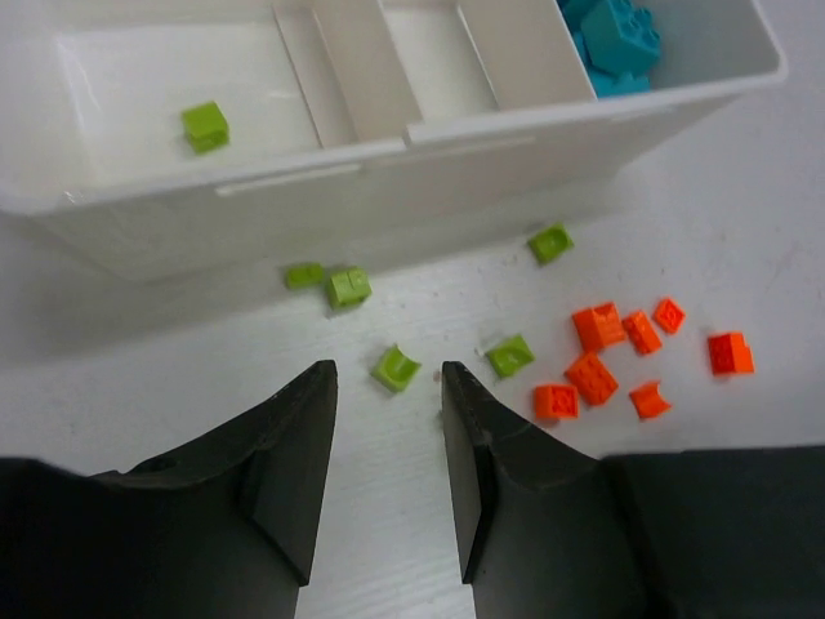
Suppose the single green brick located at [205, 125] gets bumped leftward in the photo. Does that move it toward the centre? no
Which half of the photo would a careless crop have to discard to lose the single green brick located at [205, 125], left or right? left
